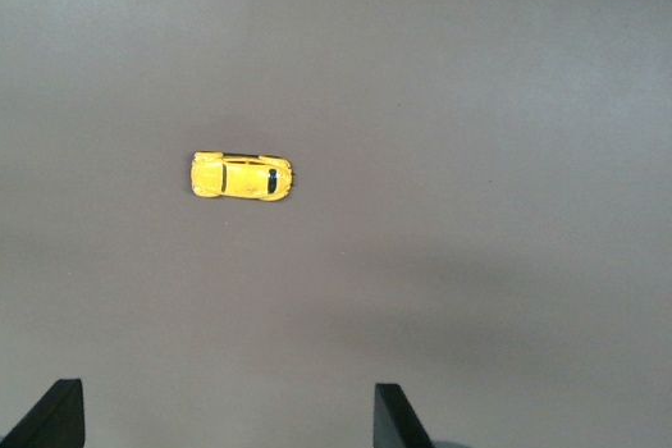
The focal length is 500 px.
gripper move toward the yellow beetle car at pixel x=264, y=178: 1 centimetre to the right; 5 centimetres up; 35 centimetres forward
